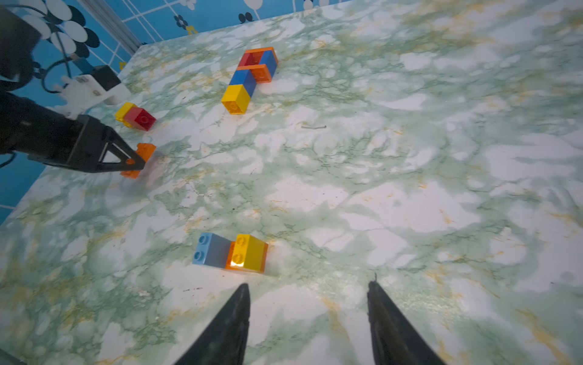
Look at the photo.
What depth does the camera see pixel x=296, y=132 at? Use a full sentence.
Relative to the camera, pixel x=296, y=132 sits at a depth of 33.3 centimeters.
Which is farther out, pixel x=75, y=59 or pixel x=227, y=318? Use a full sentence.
Checking pixel x=75, y=59 against pixel x=227, y=318, the farther from the camera turns out to be pixel x=75, y=59.
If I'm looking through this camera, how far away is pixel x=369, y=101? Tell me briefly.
The camera is separated from pixel x=369, y=101 by 32.7 centimeters.
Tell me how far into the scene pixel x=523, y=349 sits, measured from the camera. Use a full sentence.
From the look of it, pixel x=523, y=349 is 16.8 centimeters from the camera.
